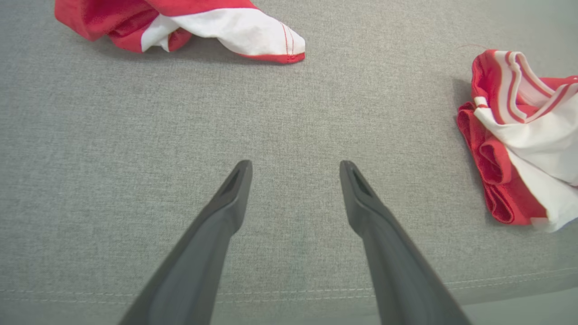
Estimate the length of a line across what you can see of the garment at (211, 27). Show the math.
Real size ~ 19.5 cm
Opposite edges: (55, 15), (297, 34)
Size in the image = sqrt((297 - 55)**2 + (34 - 15)**2) = 243 px
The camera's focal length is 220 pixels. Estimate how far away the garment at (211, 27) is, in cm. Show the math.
Distance = focal length * real size / size in the image = 220 * 19.5 / 243 = 17.7 cm
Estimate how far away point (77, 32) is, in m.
0.165
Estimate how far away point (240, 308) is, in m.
0.145
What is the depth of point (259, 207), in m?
0.164
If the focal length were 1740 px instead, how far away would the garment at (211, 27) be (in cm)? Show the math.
Distance = focal length * real size / size in the image = 1740 * 19.5 / 243 = 139.6 cm
